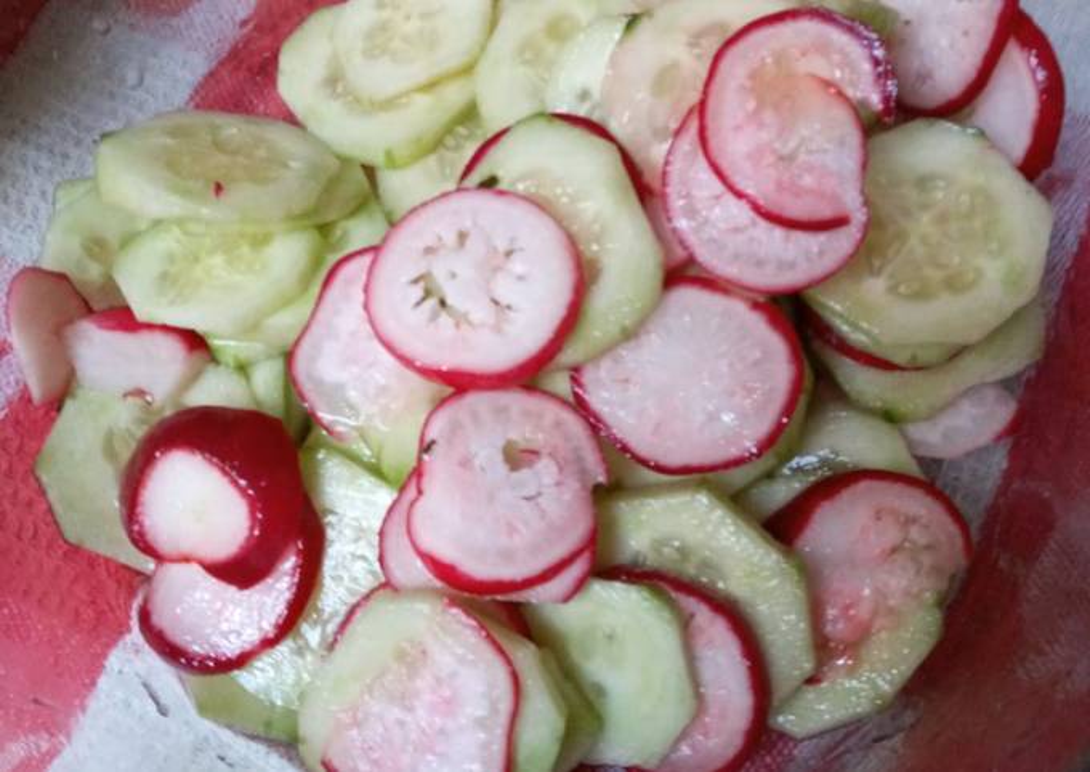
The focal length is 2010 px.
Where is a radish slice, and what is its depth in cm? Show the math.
Position in the image: (696, 381)
Edge pixels: (590, 422), (797, 343)
Apparent size = sqrt((797 - 590)**2 + (422 - 343)**2) = 222 px
Real size ~ 3.6 cm
Distance from the camera = focal length * real size / apparent size = 2010 * 3.6 / 222 = 32.6 cm
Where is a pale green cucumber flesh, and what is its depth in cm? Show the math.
Position in the image: (717, 566)
Edge pixels: (616, 492), (813, 641)
Apparent size = sqrt((813 - 616)**2 + (641 - 492)**2) = 247 px
Real size ~ 4.2 cm
Distance from the camera = focal length * real size / apparent size = 2010 * 4.2 / 247 = 34.2 cm
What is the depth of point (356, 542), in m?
0.353
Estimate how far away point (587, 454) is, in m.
0.331
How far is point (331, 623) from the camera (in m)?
0.355
